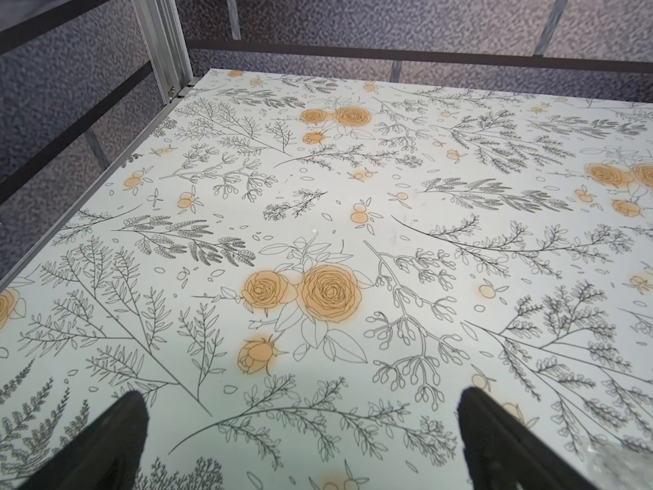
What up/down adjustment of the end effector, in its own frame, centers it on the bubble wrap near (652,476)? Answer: 2.6 inches down
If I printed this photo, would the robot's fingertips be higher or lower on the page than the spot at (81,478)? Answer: higher
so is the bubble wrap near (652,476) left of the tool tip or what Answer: no
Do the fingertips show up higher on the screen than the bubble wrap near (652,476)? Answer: yes
